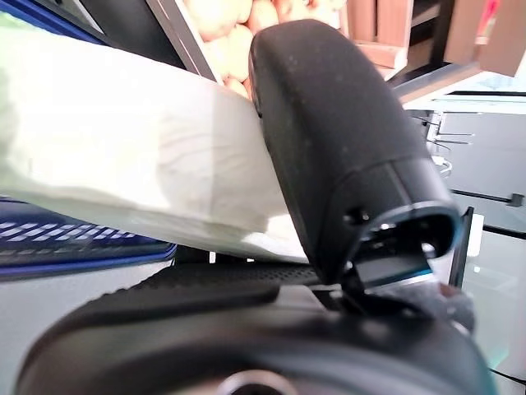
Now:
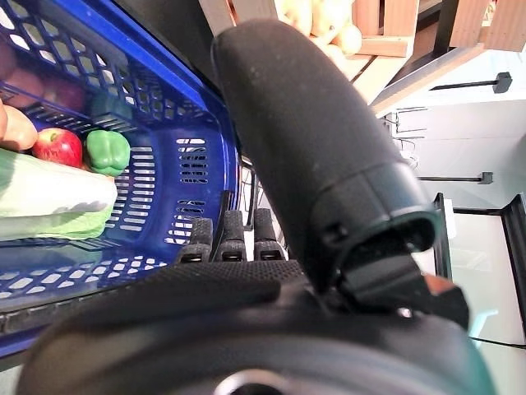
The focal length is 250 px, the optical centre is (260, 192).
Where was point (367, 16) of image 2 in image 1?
[363, 22]
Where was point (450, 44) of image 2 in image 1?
[444, 60]
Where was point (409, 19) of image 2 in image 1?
[401, 29]
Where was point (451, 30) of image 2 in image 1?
[445, 45]
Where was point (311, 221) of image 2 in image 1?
on the gripper
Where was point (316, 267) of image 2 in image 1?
on the gripper
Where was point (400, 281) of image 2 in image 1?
on the gripper
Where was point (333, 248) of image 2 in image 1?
on the gripper
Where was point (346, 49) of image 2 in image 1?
hidden
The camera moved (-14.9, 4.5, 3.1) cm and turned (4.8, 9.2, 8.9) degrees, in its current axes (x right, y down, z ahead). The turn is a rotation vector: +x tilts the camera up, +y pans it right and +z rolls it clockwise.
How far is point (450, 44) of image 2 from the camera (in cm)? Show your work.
Match in image 1: (444, 60)
Lens distortion: small
Corrected for the turn = (444, 60) rotated by (-4.8, -9.2, -8.9) degrees = (365, 75)
Disparity in x = 365 - 450 = -85 px
Pixels from centre = 365 - 260 = 105 px
Depth = (focal length * move right - pixels from centre * move ahead) / disparity = (250 * (-14.9) - 105 * 3.1) / (-85) = (-3725 - 325.5) / (-85) = -4050.5 / (-85) = 47.7 cm
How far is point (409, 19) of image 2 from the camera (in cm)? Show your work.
Match in image 1: (401, 29)
Lens distortion: small
Corrected for the turn = (401, 29) rotated by (-4.8, -9.2, -8.9) degrees = (325, 52)
Disparity in x = 325 - 409 = -84 px
Pixels from centre = 325 - 260 = 65 px
Depth = (focal length * move right - pixels from centre * move ahead) / disparity = (250 * (-14.9) - 65 * 3.1) / (-84) = (-3725 - 201.5) / (-84) = -3926.5 / (-84) = 46.7 cm
